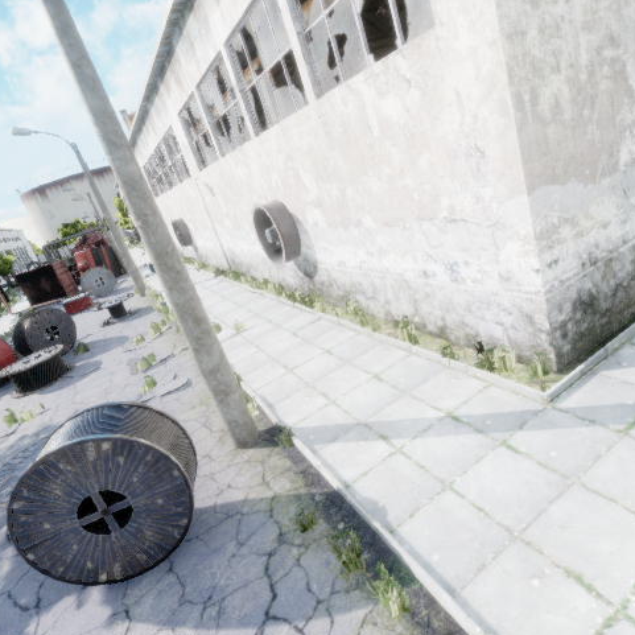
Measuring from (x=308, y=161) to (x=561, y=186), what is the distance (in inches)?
243

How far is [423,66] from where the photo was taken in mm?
6130

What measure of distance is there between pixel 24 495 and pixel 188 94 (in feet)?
51.3

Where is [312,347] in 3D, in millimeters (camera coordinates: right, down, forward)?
(-129, 722, 10571)

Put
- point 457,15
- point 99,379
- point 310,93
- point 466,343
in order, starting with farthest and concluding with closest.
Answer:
point 99,379
point 310,93
point 466,343
point 457,15

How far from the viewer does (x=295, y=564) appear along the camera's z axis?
5128 millimetres

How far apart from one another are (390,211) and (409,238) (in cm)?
70

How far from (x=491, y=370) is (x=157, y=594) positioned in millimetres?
5782

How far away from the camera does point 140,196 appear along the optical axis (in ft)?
20.1

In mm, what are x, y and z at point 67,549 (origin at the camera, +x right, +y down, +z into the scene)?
(-3068, 2837, 5445)

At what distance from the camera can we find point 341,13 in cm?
1889

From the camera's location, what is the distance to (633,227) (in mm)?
6908

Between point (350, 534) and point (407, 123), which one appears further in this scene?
point (407, 123)

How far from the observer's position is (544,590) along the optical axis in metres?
3.99

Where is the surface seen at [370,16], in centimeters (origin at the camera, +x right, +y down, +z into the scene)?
(271, -1552, 2074)

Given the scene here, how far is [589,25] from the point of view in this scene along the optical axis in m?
5.63

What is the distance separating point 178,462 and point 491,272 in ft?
17.8

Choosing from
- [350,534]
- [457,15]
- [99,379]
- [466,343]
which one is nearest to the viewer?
[350,534]

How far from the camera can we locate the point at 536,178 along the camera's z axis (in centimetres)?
566

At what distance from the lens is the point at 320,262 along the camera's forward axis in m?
12.4

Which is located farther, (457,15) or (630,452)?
(457,15)

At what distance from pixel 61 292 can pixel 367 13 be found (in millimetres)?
32446

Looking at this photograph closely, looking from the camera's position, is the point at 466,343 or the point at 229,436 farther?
the point at 466,343
